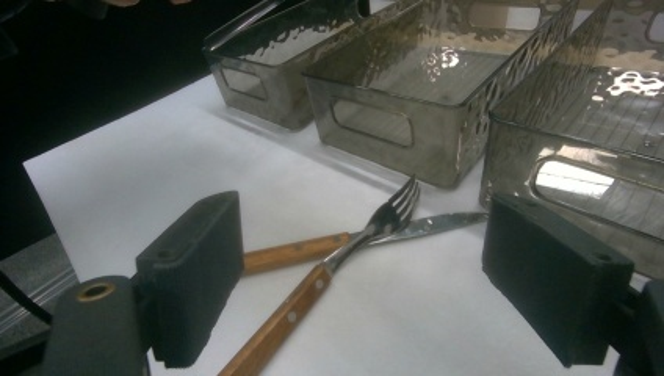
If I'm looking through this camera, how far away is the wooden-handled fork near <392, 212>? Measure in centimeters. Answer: Looks like 24.0 centimeters.
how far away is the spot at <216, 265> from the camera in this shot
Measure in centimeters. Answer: 8.0 centimeters from the camera.
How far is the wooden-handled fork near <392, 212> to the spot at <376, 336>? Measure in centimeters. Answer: Straight line: 8.3 centimeters.
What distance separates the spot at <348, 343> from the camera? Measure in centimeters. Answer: About 19.5 centimeters.
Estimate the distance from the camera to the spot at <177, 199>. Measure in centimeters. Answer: 32.6 centimeters or so.
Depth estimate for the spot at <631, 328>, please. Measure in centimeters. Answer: It's roughly 6.1 centimeters from the lens.
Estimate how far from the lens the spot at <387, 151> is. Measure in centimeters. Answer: About 28.8 centimeters from the camera.
